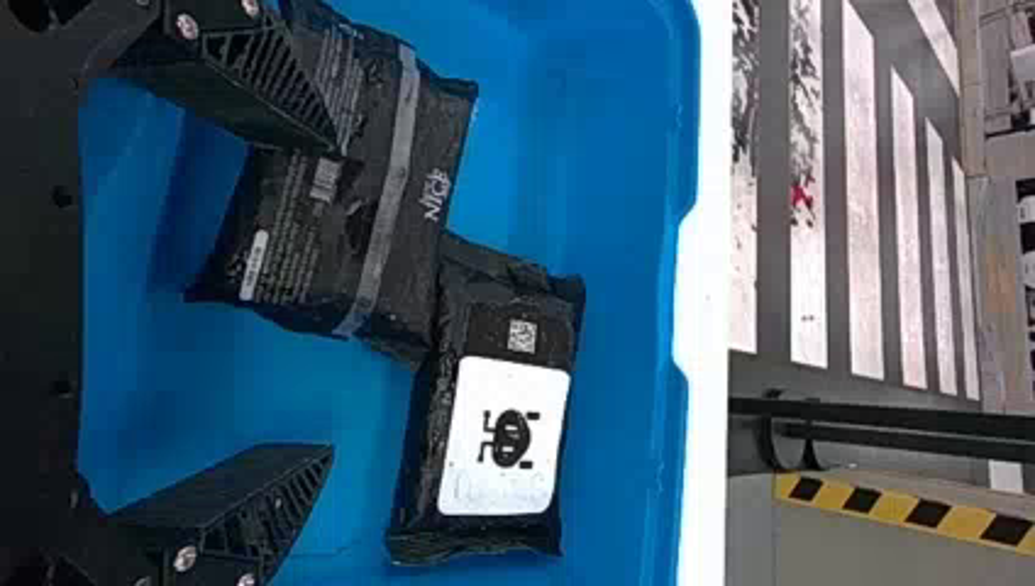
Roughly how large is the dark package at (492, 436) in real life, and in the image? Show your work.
Physical size ≈ 13.2 cm
Edges: (472, 551), (525, 261)
Apparent size = √((525 - 472)² + (551 - 261)²) = 295 px
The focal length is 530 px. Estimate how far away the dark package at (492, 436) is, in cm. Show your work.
Depth = focal length × physical size / apparent size = 530 × 13.2 / 295 = 23.7 cm
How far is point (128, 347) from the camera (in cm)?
16.7
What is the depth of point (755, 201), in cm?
219.6
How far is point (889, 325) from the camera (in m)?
3.261
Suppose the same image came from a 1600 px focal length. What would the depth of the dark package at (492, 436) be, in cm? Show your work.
Depth = focal length × physical size / apparent size = 1600 × 13.2 / 295 = 71.6 cm
